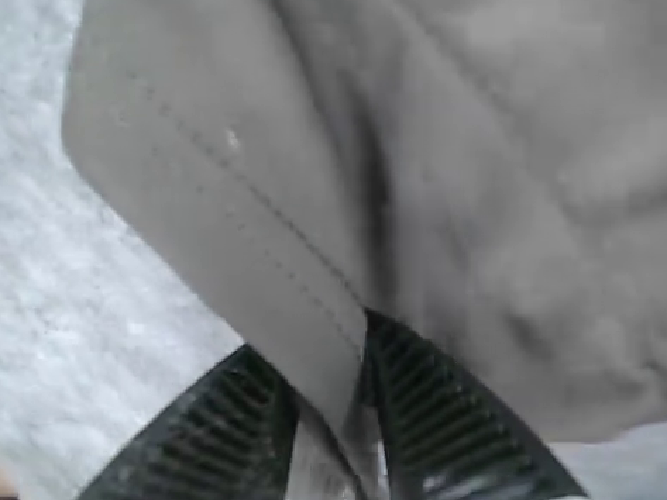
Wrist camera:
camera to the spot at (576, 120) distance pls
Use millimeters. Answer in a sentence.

The range from the camera to the spot at (576, 120) is 111 millimetres.

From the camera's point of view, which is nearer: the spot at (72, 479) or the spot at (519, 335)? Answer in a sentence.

In this photo, of the spot at (72, 479) and the spot at (519, 335), the one closer to the camera is the spot at (519, 335).

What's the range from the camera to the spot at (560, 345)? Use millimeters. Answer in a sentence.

The spot at (560, 345) has a depth from the camera of 135 millimetres.

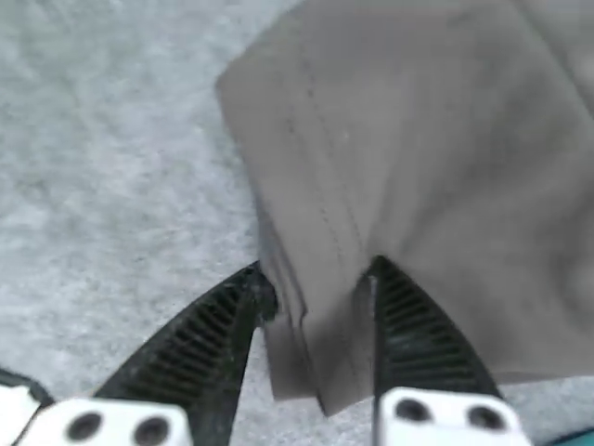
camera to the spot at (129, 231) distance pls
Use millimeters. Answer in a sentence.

The range from the camera to the spot at (129, 231) is 117 millimetres.

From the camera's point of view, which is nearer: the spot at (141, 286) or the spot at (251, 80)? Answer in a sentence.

In this photo, of the spot at (141, 286) and the spot at (251, 80), the one closer to the camera is the spot at (251, 80).

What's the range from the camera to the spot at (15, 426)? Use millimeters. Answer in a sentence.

The spot at (15, 426) has a depth from the camera of 140 millimetres.

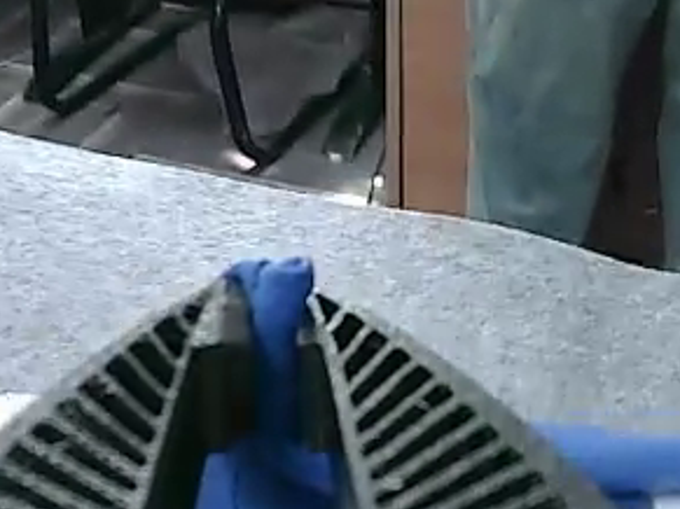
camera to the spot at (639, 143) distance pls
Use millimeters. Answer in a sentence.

The range from the camera to the spot at (639, 143) is 1044 millimetres.

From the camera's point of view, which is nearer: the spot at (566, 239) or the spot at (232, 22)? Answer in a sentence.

In this photo, of the spot at (566, 239) and the spot at (232, 22), the one closer to the camera is the spot at (566, 239).

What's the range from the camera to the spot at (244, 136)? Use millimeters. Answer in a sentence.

The spot at (244, 136) has a depth from the camera of 1818 millimetres.

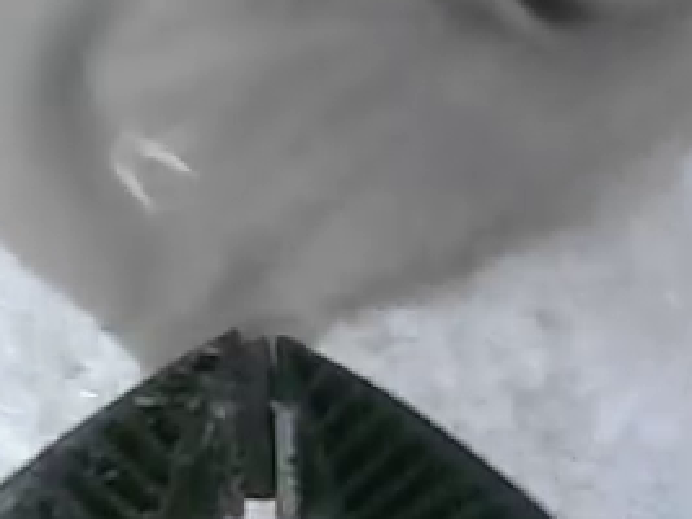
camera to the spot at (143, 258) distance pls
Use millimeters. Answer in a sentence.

The range from the camera to the spot at (143, 258) is 171 millimetres.

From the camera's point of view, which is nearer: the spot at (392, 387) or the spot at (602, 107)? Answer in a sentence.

In this photo, of the spot at (392, 387) and the spot at (602, 107), the one closer to the camera is the spot at (602, 107).

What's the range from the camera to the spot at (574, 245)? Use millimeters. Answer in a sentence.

The spot at (574, 245) has a depth from the camera of 157 millimetres.

